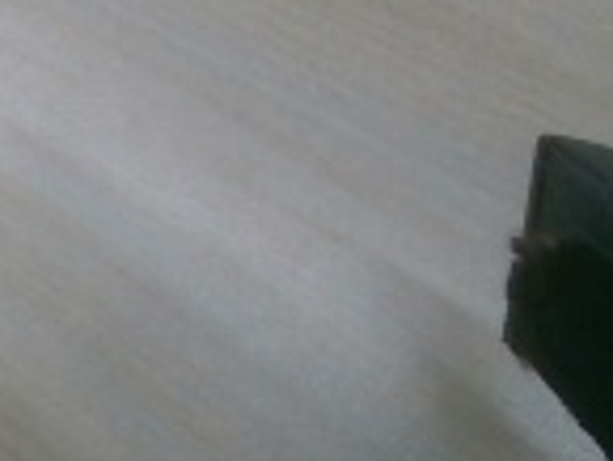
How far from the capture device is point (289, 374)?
126 millimetres

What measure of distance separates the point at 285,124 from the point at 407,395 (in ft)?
0.138

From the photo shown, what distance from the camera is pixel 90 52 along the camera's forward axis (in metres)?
0.141

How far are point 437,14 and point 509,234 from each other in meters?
0.037

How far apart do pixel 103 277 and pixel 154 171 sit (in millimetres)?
18

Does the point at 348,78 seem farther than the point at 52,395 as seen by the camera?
Yes

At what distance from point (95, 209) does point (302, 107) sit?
0.114 ft

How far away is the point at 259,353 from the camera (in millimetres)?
127

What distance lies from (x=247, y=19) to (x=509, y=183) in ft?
0.153

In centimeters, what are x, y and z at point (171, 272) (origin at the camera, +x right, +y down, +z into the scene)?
(-1.9, 0.6, 13.0)

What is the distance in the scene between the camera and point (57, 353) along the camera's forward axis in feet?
0.408

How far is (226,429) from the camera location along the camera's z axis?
12.3 centimetres

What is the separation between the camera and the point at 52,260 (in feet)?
0.423

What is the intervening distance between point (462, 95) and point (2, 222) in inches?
2.81

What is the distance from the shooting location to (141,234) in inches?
5.17

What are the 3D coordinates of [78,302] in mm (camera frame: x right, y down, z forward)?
(-32, 10, 127)

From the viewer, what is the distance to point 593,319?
0.294ft

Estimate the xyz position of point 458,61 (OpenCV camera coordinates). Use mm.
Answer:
(23, -26, 145)

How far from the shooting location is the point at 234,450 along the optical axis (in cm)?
12.2
